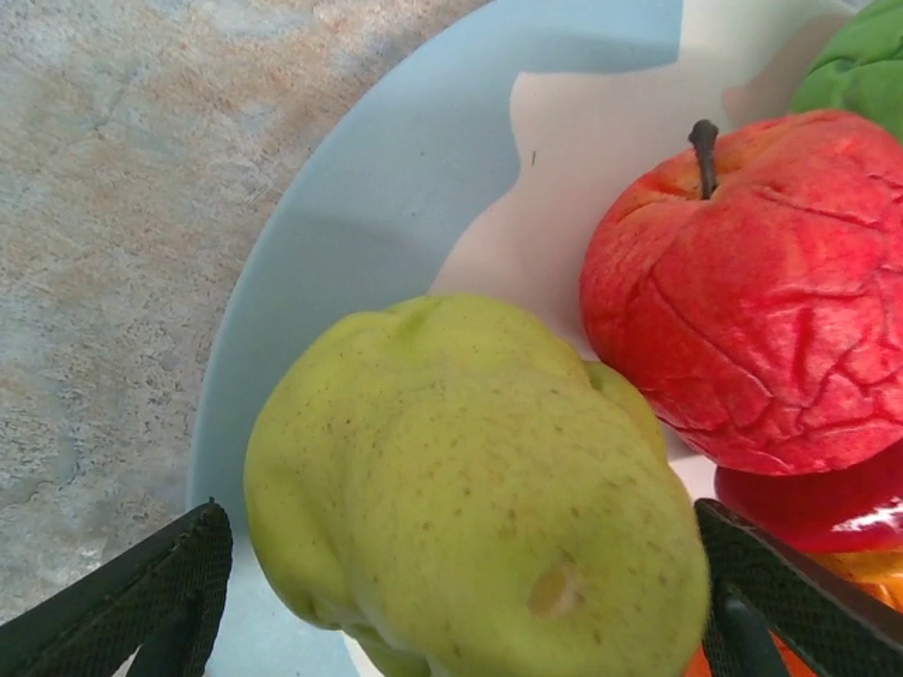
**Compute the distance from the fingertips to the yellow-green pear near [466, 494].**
Approx. 0.037 m

